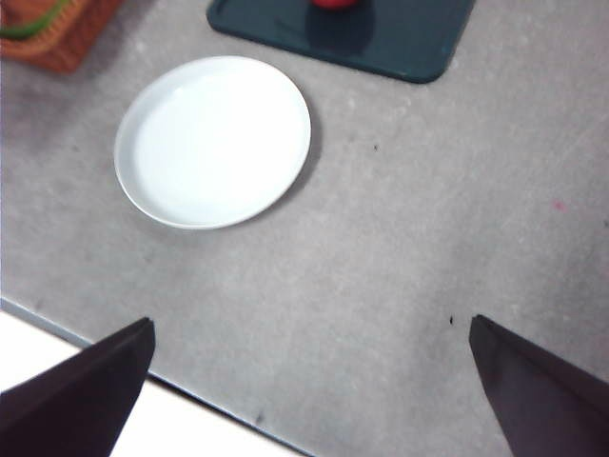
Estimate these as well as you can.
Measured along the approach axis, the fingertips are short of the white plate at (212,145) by 31.2cm.
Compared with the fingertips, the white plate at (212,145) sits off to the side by 9.6cm left.
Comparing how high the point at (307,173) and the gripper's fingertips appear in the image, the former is higher.
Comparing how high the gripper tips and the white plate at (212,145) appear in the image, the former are lower.
